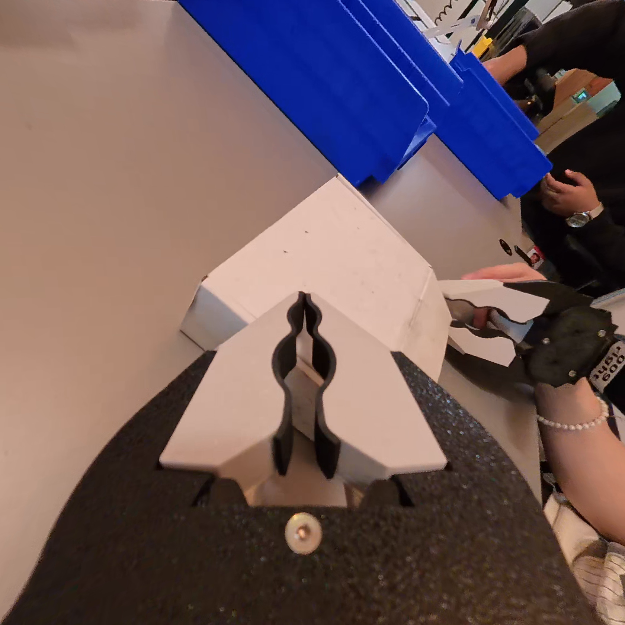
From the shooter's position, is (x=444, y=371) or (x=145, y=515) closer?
(x=145, y=515)

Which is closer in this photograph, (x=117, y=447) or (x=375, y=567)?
(x=375, y=567)

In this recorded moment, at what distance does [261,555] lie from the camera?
4.5 cm

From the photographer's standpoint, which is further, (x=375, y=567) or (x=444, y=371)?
(x=444, y=371)

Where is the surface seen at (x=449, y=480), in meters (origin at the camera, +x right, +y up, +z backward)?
(0.028, -0.035, -0.061)

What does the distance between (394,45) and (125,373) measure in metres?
0.504

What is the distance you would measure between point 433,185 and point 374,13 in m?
0.230

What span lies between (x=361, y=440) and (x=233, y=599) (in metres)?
0.038

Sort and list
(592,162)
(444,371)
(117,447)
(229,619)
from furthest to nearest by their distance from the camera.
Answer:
(592,162)
(444,371)
(117,447)
(229,619)

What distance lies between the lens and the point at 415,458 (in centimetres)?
6.5

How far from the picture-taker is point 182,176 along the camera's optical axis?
0.726 feet

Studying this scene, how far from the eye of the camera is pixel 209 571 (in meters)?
0.043

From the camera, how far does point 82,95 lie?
206mm

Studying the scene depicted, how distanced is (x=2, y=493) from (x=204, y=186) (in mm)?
205

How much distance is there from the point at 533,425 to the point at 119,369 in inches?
15.52

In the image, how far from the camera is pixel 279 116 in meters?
0.331

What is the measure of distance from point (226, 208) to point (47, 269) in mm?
121

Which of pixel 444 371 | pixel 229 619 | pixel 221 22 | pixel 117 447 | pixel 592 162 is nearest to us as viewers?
pixel 229 619

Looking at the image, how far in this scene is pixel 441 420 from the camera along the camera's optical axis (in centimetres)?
7.3

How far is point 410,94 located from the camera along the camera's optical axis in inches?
10.50

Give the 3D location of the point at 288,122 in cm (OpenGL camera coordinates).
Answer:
(-2.7, 20.3, -33.5)

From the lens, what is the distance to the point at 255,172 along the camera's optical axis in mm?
267

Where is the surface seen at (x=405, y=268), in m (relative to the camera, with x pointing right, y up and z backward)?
(0.067, 0.031, -0.220)
